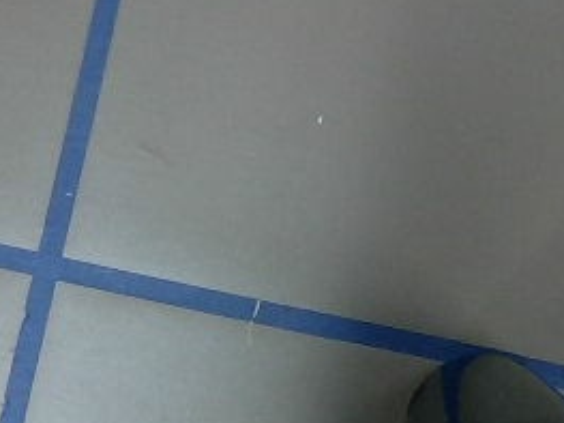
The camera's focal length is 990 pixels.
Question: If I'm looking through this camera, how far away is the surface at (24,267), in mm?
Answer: 402 mm

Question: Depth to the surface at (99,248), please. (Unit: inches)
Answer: 15.7 in

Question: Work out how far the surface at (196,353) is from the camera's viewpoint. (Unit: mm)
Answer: 397 mm

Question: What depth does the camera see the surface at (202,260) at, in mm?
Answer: 394 mm

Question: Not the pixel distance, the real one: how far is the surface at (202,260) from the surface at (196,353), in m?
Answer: 0.037 m

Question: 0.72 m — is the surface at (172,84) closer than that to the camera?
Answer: yes

